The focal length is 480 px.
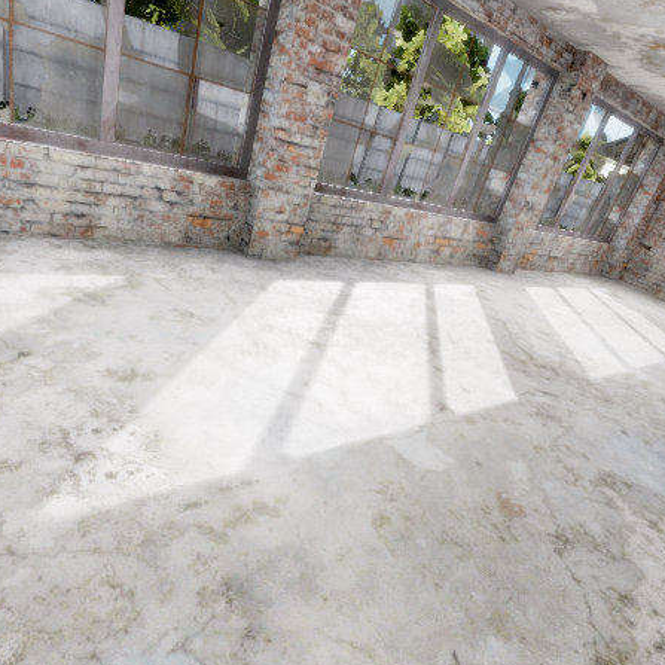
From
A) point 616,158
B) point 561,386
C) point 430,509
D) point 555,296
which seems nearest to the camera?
point 430,509

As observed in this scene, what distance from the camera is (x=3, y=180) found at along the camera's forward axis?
11.7ft

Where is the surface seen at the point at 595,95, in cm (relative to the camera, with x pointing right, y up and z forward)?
(416, 373, 753)

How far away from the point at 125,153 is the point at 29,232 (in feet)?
3.29

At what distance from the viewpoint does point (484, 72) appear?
105ft

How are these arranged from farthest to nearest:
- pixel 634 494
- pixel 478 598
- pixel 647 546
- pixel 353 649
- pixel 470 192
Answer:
pixel 470 192
pixel 634 494
pixel 647 546
pixel 478 598
pixel 353 649

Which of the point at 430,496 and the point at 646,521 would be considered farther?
the point at 646,521

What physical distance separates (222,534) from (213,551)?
80mm

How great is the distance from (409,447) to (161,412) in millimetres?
1325

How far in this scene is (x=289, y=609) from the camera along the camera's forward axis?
5.21 feet

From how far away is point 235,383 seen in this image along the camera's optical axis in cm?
274

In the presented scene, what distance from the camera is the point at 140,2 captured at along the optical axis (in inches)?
723

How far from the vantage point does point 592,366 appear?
4766mm

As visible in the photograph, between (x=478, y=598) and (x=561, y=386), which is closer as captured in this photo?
(x=478, y=598)

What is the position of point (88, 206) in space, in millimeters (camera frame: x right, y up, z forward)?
(-2011, 1041, 3970)

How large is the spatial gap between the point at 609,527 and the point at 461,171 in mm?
5231

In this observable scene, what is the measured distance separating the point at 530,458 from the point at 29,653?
2.57 m

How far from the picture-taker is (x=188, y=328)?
3176mm

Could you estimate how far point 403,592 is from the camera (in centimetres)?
177

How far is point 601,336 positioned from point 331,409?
4.63 metres

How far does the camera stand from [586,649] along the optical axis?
5.77 ft

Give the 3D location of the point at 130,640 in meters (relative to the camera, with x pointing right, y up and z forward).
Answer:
(-0.59, -0.89, 1.37)
